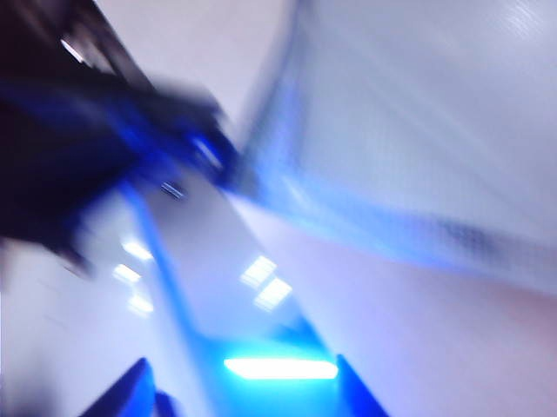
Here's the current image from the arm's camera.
<question>depth from camera for the point at [158, 256]
Give it in cm.</question>
<answer>37.7 centimetres.</answer>
<question>What depth does the camera see the point at [365, 26] at, in cm?</question>
<answer>30.2 centimetres.</answer>
<question>Find the distance between the point at [272, 211] and the camera. Give it in cm.</question>
<answer>31.1 centimetres.</answer>
<question>I want to know how far the point at [531, 248] is from the camera. Give it in cm.</question>
<answer>20.5 centimetres.</answer>
<question>Order the point at [505, 261] and the point at [104, 70] by distance to the camera: which is closest?</question>
<answer>The point at [104, 70].</answer>
<question>Estimate how far from the lens the point at [527, 211] is. Give it in cm.</question>
<answer>21.0 centimetres.</answer>
<question>How much is the distance from the point at [158, 256] to the point at [527, 211], in cm?</question>
<answer>30.2 centimetres.</answer>
